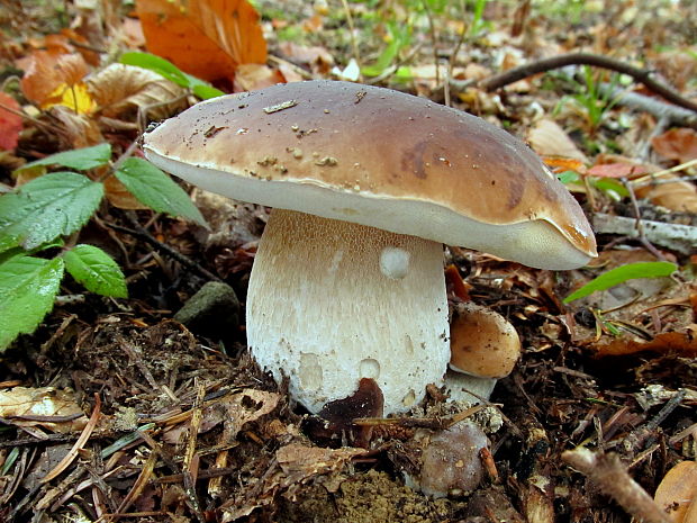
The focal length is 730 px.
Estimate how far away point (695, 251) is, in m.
0.37
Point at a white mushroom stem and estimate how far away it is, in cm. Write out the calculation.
Pixel: (347, 310)
Endpoints: (255, 263), (446, 360)
Span in the image = √((446 - 255)² + (360 - 263)²) = 214 px
Physical span ≈ 7.2 cm
Depth = focal length · physical span / span in the image = 730 · 7.2 / 214 = 24.6 cm
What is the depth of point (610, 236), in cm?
38.3
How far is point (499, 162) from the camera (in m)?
0.21
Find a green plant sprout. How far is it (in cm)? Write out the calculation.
Pixel: (623, 277)
Endpoints: (563, 299), (673, 263)
Span in the image = √((673 - 563)² + (299 - 263)²) = 116 px
Physical span ≈ 4.5 cm
Depth = focal length · physical span / span in the image = 730 · 4.5 / 116 = 28.3 cm
